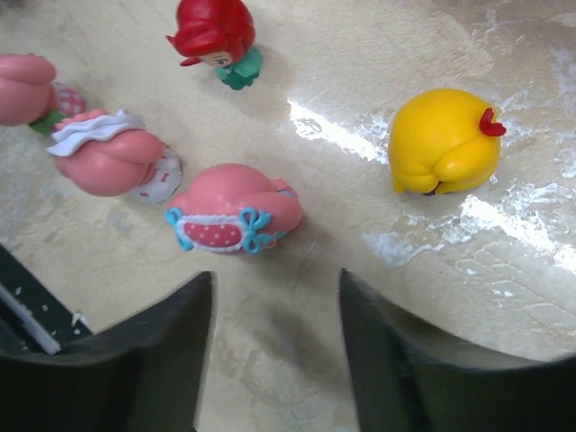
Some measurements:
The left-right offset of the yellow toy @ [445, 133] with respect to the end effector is 0.053 m right.
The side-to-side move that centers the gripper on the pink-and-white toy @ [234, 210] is 0.015 m left.
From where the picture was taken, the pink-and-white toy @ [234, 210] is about 0.142 m away.
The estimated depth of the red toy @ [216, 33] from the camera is 0.156 m.
